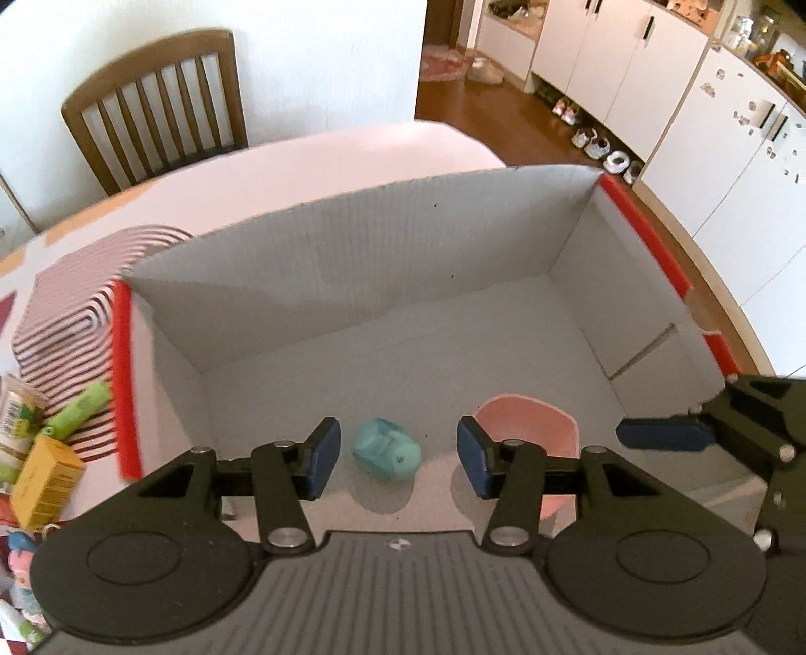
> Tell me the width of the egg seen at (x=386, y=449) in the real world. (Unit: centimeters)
Probably around 3.9 centimeters.
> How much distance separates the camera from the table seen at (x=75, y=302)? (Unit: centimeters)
Looks like 24.0 centimeters.
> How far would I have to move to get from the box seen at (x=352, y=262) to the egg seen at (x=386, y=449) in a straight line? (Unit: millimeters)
About 102 millimeters, straight-line.
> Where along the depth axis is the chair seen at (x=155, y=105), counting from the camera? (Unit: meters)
Close to 0.682 meters.
